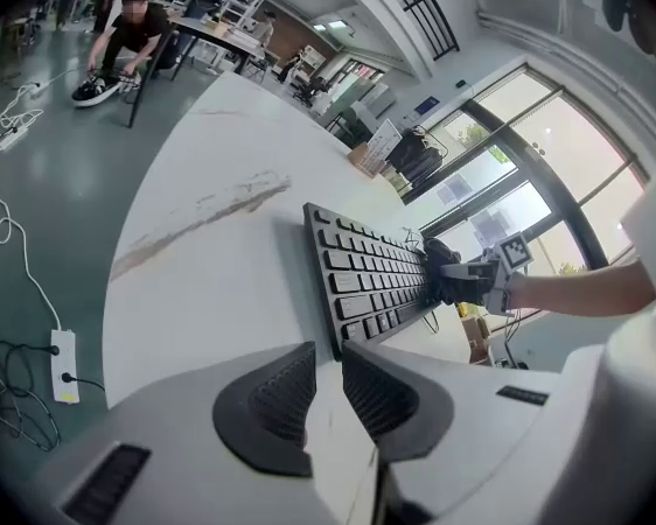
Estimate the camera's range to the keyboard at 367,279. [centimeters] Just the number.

15.9

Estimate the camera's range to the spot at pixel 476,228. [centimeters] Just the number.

215.0

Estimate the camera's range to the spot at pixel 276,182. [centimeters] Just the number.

16.5

